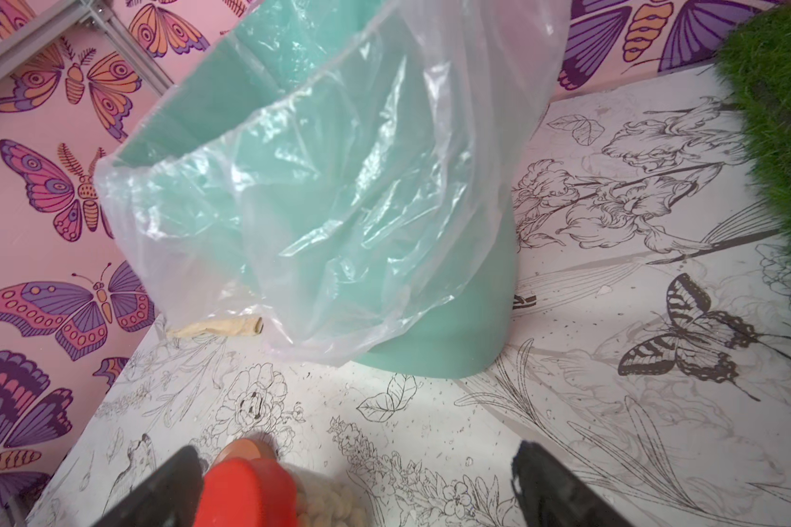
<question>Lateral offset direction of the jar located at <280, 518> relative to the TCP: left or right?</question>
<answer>I'm going with left.</answer>
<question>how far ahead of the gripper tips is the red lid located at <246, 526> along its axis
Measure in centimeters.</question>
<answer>Approximately 3.7 cm.</answer>
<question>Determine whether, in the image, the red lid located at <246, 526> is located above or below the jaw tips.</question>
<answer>In the image, the red lid located at <246, 526> is below the jaw tips.</answer>
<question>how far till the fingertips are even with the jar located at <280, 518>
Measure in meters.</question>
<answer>Something like 0.044 m.</answer>
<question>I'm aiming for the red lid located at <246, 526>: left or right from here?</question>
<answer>Going by the photo, left.</answer>
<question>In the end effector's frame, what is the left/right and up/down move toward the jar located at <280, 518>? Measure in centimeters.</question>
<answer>It's 4.4 cm left and 10.4 cm down in the gripper's frame.</answer>
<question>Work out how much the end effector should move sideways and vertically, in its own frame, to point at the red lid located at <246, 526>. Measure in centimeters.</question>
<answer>Shift 6.0 cm left and 9.9 cm down.</answer>
